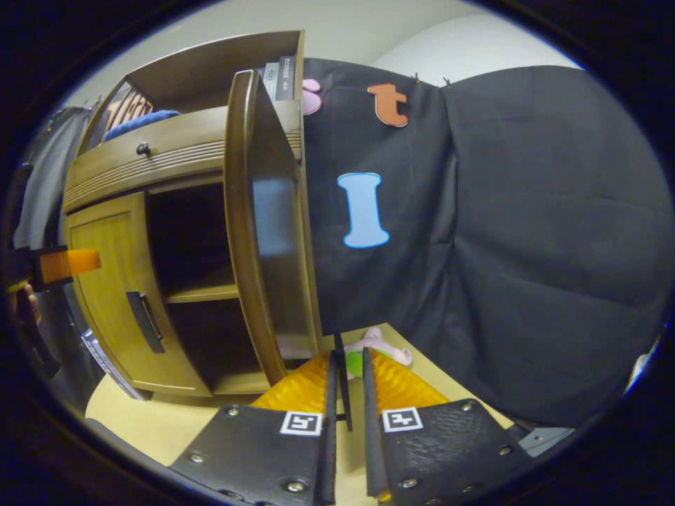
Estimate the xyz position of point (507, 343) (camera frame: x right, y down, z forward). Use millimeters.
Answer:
(720, 431, 678)

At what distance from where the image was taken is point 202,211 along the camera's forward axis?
539mm

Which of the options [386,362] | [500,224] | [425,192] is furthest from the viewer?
[425,192]

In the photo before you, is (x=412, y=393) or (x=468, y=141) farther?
(x=468, y=141)

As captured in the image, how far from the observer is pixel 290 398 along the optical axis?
3.08 inches

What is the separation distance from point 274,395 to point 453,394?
0.552 meters

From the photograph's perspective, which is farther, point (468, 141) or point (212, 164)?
point (468, 141)

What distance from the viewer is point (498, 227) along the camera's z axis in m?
0.717

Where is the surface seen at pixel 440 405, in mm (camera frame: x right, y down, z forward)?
(39, 65, 60)

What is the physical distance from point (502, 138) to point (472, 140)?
15.6 centimetres

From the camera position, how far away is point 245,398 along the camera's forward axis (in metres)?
0.433

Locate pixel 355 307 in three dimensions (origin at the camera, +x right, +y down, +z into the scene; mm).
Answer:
(71, 246, 865)

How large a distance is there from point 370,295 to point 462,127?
96.7cm

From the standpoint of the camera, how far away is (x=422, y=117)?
817 millimetres

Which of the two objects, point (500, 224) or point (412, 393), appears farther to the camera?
point (500, 224)

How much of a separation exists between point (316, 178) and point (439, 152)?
56.6 cm

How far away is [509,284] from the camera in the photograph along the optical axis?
0.684 metres

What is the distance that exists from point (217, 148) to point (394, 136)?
770 mm

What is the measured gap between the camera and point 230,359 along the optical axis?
19.49 inches

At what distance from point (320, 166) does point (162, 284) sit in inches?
25.65

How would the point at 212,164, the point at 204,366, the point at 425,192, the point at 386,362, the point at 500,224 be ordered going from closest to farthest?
the point at 386,362, the point at 212,164, the point at 204,366, the point at 500,224, the point at 425,192

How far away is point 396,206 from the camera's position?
0.835m

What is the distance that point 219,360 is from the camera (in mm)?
483
